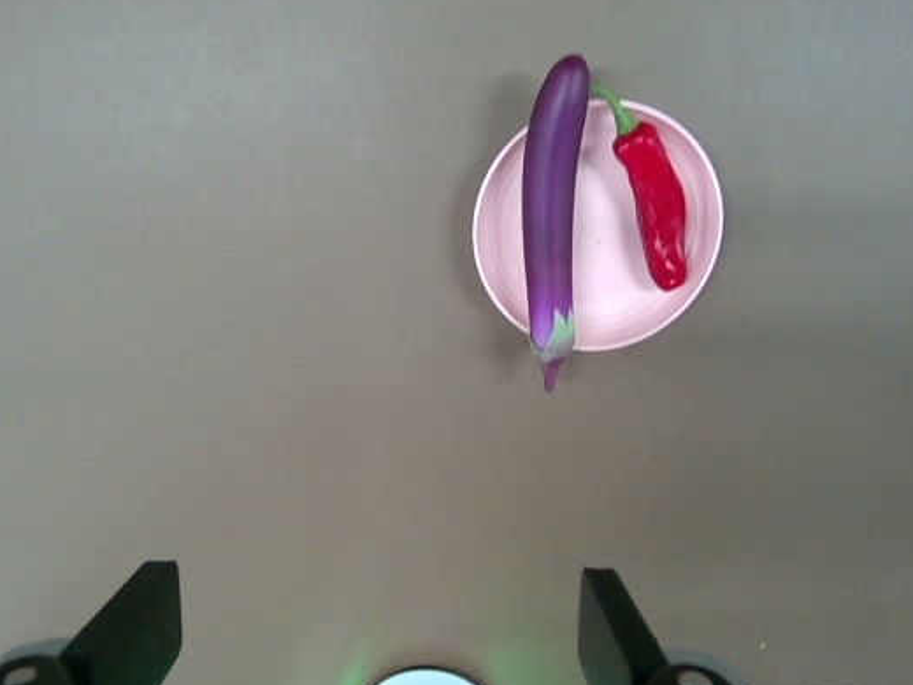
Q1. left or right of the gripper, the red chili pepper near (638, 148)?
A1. right

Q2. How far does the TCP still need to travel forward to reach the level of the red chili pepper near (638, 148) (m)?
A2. 0.356 m

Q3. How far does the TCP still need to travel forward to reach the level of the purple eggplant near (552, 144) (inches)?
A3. 13.3 in

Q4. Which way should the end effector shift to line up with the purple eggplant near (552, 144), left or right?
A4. right

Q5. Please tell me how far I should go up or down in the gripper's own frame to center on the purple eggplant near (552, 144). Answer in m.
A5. up by 0.180 m

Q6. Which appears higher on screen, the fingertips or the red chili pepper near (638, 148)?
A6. the red chili pepper near (638, 148)

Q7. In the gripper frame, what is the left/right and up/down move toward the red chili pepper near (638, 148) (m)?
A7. right by 0.169 m / up by 0.181 m

